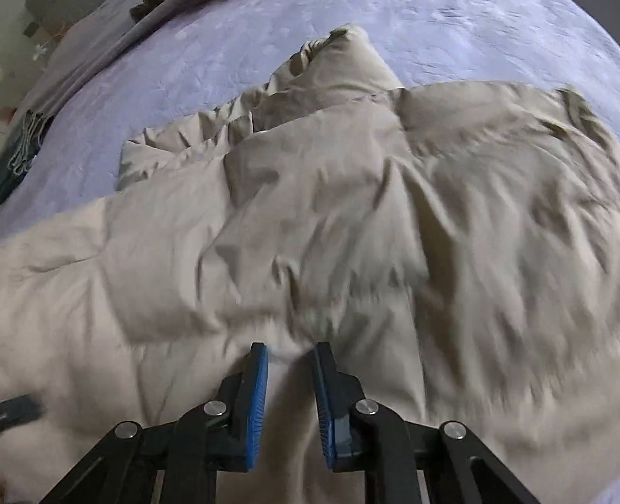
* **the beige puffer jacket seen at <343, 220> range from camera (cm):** 11
